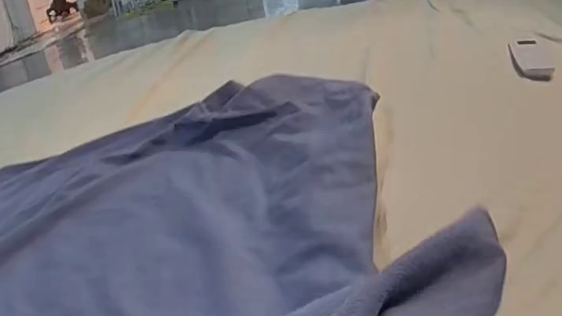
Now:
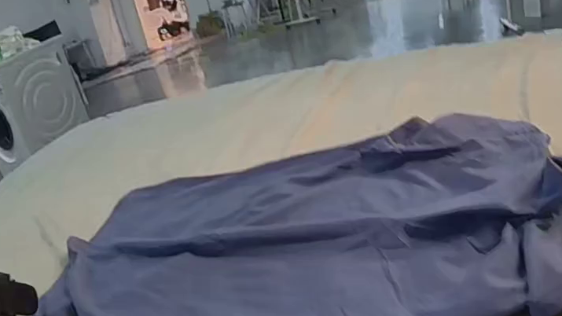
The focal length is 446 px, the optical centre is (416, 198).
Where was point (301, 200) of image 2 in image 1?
[109, 180]
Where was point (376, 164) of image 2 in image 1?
[189, 136]
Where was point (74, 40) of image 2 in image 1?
out of view
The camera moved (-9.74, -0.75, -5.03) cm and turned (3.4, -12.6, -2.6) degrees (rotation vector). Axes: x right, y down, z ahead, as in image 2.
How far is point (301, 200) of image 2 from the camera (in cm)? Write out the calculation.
Match in image 1: (109, 180)
Lens distortion: too large to triangulate
Depth by eye ≈ 52.9 cm
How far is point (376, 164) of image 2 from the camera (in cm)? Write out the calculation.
Match in image 1: (189, 136)
Lens distortion: too large to triangulate
Depth by eye ≈ 56.2 cm
